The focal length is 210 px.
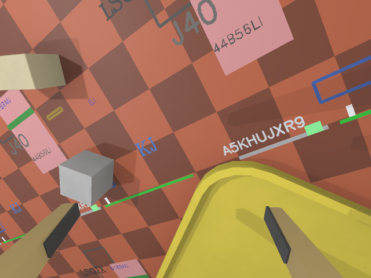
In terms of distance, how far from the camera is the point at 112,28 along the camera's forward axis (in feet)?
0.56

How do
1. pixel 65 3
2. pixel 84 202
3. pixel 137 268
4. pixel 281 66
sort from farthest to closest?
pixel 137 268 → pixel 84 202 → pixel 65 3 → pixel 281 66

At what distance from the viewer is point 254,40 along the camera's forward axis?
0.15 meters

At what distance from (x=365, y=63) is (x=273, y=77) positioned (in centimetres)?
5.5

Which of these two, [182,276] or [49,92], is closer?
[49,92]

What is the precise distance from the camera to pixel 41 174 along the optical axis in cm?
26.1

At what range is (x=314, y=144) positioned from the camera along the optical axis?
16.1 cm

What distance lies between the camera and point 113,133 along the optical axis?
20.9 centimetres

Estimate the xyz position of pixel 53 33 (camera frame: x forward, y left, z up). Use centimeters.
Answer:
(18.8, 12.0, 9.6)

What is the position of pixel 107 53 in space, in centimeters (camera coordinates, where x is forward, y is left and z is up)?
(18.1, 6.8, 7.5)

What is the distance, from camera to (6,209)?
1.018 feet

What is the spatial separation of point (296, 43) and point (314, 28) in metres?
0.01

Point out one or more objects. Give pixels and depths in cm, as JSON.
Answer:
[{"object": "block", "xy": [85, 176], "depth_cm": 19.1}]

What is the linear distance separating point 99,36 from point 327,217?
249 mm

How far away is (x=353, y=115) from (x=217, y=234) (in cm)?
16.0

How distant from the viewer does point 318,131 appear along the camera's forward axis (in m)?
0.16

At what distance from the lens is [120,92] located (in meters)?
0.19

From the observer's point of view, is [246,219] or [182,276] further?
[182,276]
